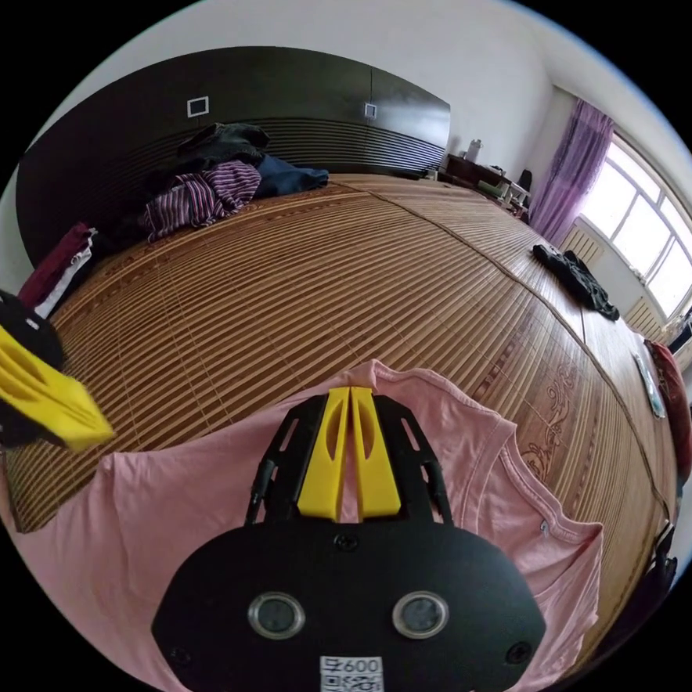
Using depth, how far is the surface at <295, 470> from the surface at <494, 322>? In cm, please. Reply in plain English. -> Looks like 35.8 cm.
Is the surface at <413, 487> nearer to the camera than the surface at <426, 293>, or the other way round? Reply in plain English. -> The surface at <413, 487>, by the look of it.
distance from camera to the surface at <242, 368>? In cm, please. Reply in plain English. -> That's 21.2 cm.
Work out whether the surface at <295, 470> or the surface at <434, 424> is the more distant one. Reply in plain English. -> Farther: the surface at <434, 424>
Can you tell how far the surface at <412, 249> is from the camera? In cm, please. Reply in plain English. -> Maybe 39.9 cm.
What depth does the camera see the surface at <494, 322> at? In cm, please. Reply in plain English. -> Maybe 30.5 cm.
